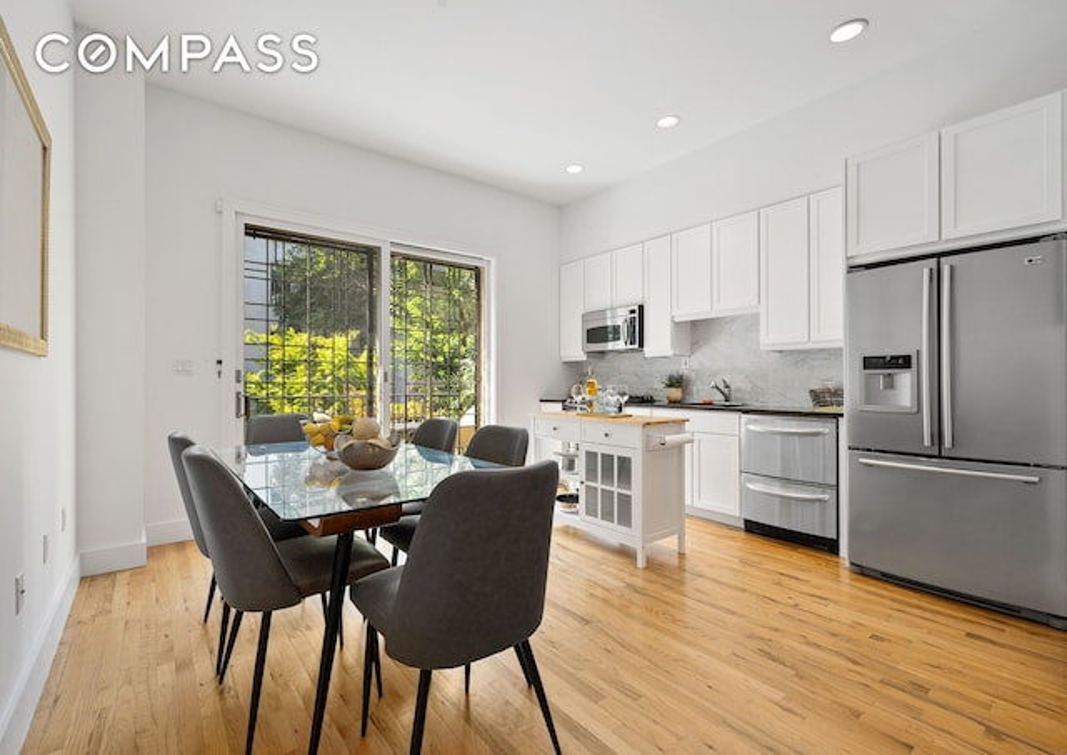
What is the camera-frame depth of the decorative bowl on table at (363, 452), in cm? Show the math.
Opposite edges: (335, 452), (396, 455)
True size across the view ≈ 23.2 cm
Apparent size = sqrt((396 - 335)^2 + (455 - 452)^2) = 61 px
Focal length ≈ 520 px
Depth = focal length * true size / apparent size = 520 * 23.2 / 61 = 197.8 cm
